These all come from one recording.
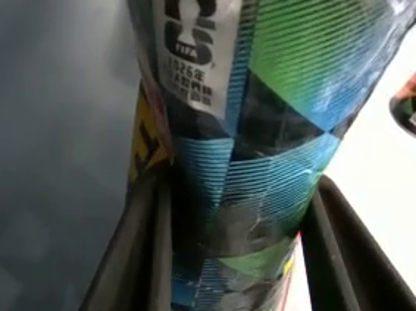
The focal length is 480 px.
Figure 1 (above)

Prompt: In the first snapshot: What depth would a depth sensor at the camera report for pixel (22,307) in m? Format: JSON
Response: {"value_m": 0.226}

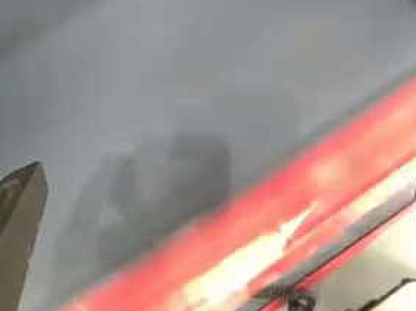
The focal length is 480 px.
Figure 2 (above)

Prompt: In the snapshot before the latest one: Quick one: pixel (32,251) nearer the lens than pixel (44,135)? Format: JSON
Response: {"value": true}

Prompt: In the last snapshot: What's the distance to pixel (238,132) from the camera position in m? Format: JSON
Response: {"value_m": 0.251}

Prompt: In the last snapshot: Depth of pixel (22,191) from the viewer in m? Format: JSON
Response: {"value_m": 0.109}

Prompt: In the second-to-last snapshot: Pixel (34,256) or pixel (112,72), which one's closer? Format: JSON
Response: {"value": "pixel (34,256)"}

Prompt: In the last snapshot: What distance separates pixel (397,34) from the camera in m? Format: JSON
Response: {"value_m": 0.268}

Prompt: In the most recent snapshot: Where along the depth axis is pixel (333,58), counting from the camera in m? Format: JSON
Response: {"value_m": 0.265}

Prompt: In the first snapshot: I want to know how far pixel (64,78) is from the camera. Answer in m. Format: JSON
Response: {"value_m": 0.337}

